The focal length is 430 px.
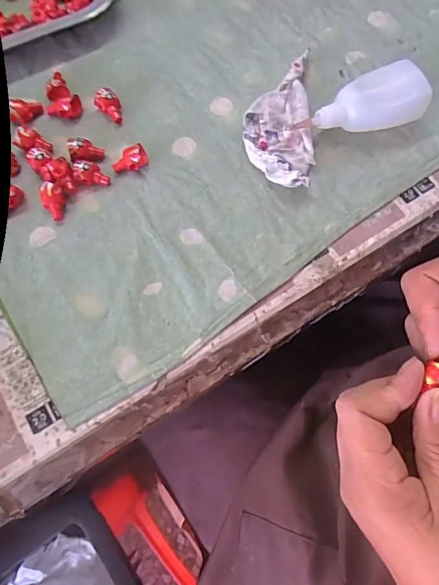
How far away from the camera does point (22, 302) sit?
273mm

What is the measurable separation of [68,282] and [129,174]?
3.52 inches

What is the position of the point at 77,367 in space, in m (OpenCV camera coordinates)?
(-0.086, 0.046, 0.257)

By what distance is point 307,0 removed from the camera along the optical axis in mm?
367

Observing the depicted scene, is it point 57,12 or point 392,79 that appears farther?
point 57,12

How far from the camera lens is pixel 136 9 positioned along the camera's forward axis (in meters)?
0.36

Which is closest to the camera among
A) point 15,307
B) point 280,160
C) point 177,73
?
point 15,307

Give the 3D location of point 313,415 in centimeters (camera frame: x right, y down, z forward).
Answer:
(7.5, 9.7, 33.7)

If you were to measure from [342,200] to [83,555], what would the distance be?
0.40 m

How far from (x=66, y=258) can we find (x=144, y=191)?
7.2 cm

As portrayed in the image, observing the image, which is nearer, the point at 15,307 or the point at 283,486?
the point at 15,307

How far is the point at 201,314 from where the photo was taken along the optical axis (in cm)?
27.1

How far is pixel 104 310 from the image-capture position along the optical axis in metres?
0.27

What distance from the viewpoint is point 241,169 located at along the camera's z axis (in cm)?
30.9

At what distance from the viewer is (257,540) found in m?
0.33

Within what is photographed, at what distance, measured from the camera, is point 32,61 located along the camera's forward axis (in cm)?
34.2

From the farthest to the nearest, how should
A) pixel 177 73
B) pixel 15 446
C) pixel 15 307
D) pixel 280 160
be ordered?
pixel 177 73 → pixel 280 160 → pixel 15 307 → pixel 15 446

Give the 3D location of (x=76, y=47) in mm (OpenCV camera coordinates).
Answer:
(-117, -201, 349)

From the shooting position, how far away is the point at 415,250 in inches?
12.19

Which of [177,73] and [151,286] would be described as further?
[177,73]

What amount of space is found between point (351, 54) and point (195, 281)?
0.23 metres

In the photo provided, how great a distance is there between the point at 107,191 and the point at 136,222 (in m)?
0.03

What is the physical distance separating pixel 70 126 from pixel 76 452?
9.16 inches
